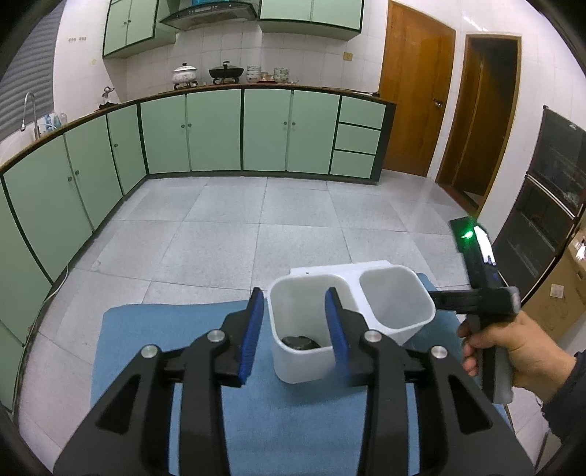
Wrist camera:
Checking: how far is point column 284, row 207 from my camera right now (m)?
~1.52 m
Checking: how far is point column 338, row 52 from my camera right now (m)?
~1.59 m
Checking: how far is point column 249, row 123 from my camera right now (m)?
~1.57 m
